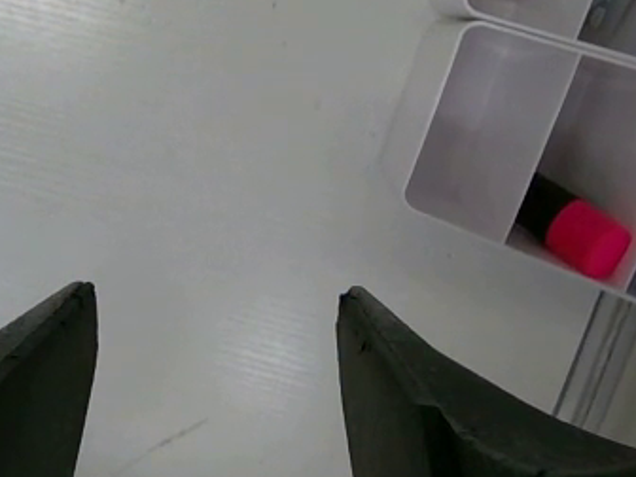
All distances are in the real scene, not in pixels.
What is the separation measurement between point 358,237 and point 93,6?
199 mm

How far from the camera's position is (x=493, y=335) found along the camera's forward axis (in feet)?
1.539

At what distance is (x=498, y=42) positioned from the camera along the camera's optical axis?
0.410 meters

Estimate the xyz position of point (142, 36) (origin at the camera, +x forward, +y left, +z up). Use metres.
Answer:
(0.398, 0.096, 0.111)

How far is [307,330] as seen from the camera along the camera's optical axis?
45.7cm

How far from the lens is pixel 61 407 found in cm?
12.0

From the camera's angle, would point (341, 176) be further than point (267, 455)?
No

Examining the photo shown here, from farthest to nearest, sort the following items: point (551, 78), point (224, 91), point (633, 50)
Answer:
point (224, 91)
point (633, 50)
point (551, 78)

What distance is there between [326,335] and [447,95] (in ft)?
0.523

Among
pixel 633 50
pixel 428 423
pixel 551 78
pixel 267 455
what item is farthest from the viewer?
pixel 267 455

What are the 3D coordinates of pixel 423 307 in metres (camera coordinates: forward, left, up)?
(0.459, -0.062, -0.041)

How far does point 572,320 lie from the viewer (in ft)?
1.544

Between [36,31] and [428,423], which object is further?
[36,31]

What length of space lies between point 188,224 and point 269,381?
11.2cm

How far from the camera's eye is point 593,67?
40.3 centimetres

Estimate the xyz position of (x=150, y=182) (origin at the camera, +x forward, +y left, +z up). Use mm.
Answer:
(422, 97, 32)

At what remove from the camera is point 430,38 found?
39.3 centimetres

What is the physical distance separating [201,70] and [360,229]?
130mm

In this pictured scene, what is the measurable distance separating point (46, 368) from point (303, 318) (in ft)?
1.136

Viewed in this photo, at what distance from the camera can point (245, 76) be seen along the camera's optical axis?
16.13 inches

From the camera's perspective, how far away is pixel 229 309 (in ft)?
1.473

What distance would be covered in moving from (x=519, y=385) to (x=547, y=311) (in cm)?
5.1

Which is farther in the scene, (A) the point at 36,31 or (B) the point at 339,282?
(B) the point at 339,282
